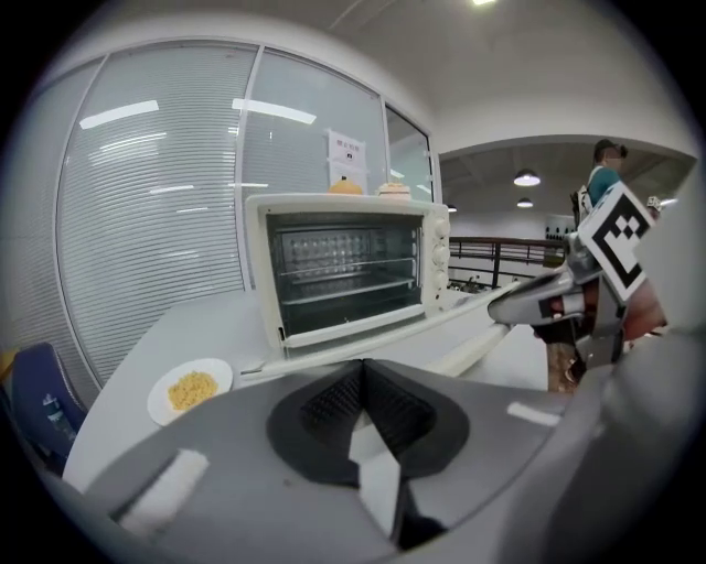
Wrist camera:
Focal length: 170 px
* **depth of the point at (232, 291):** 713 millimetres
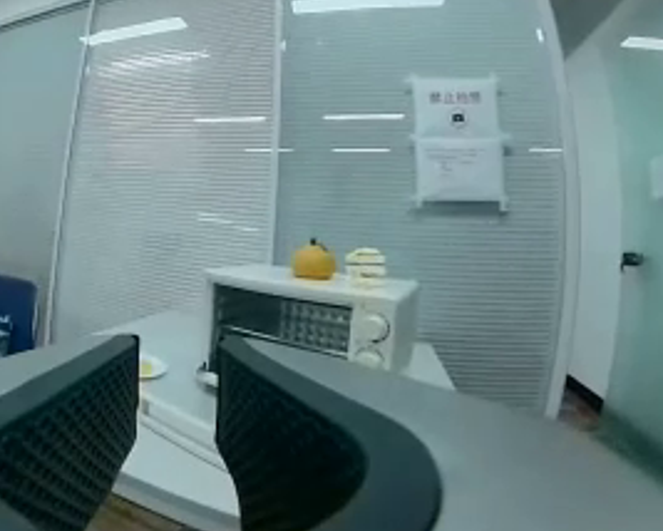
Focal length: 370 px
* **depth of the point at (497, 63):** 1339 millimetres
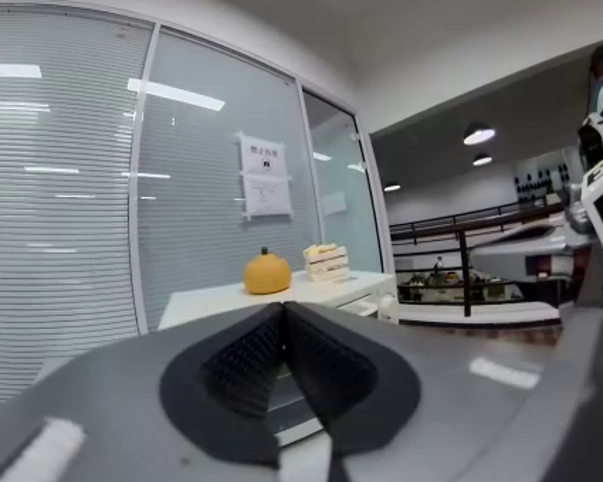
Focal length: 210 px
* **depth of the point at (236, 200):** 1008 millimetres
